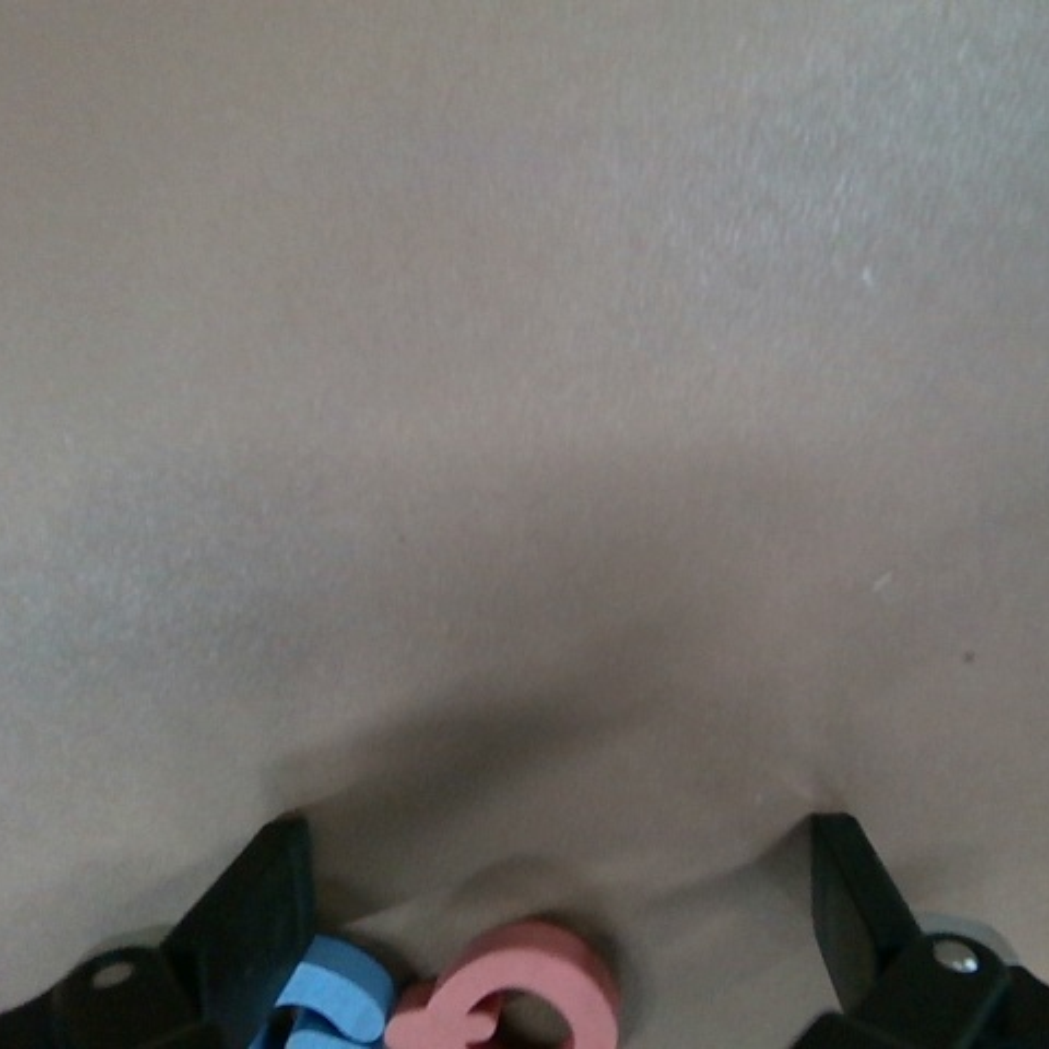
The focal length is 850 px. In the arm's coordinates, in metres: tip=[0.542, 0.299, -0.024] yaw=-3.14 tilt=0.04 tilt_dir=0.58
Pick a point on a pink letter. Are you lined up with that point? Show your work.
Pink letter: at (514, 997)
Where the gripper would land: (561, 835)
Gap right in the picture ≈ -0.007 m
Gap up in the picture ≈ -0.020 m
Picture right, in the arm's axes = (cos(yaw), sin(yaw)) = (cos(-3.14), sin(-3.14)) = (-1.000, -0.002)
Picture up, in the arm's axes = (-sin(yaw), cos(yaw)) = (0.002, -1.000)
Move = gap right * picture right + gap up * picture up = -0.007 * (-1.000, -0.002) + (-0.020) * (0.002, -1.000) = (0.007, 0.020) m
Target = tip + move = (0.542, 0.299) + (0.007, 0.020) = (0.549, 0.319) m
Length of the move = sqrt(0.007^2 + 0.020^2) = 0.021 m
Lined up (within 0.02 m)? 0.021 >= 0.02, so no
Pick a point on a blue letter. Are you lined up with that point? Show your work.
Blue letter: at (326, 1002)
Where the gripper would land: (561, 835)
Gap right in the picture ≈ -0.037 m
Gap up in the picture ≈ -0.016 m
Picture right, in the arm's axes = (cos(yaw), sin(yaw)) = (cos(-3.14), sin(-3.14)) = (-1.000, -0.002)
Picture up, in the arm's axes = (-sin(yaw), cos(yaw)) = (0.002, -1.000)
Move = gap right * picture right + gap up * picture up = -0.037 * (-1.000, -0.002) + (-0.016) * (0.002, -1.000) = (0.037, 0.016) m
Target = tip + move = (0.542, 0.299) + (0.037, 0.016) = (0.579, 0.315) m
Length of the move = sqrt(0.037^2 + 0.016^2) = 0.040 m
Lined up (within 0.02 m)? 0.040 >= 0.02, so no
